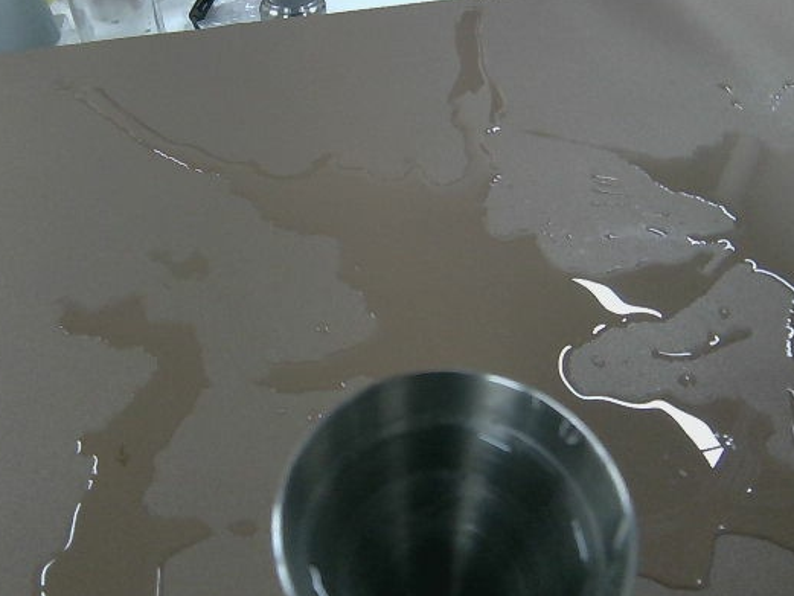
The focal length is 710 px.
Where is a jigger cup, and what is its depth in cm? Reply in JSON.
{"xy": [450, 499], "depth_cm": 12.1}
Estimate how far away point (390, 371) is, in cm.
25.5
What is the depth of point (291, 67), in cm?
41.2
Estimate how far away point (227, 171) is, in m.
0.343
